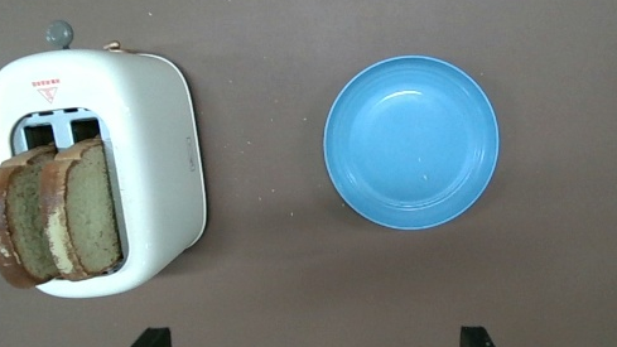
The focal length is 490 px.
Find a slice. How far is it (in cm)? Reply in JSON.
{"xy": [9, 188], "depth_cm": 36.8}
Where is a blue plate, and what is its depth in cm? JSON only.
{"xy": [410, 129], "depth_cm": 56.8}
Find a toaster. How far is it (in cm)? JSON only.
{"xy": [64, 96], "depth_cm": 41.6}
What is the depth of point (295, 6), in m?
0.560
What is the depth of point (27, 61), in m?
0.418
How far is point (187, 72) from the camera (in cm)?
57.1
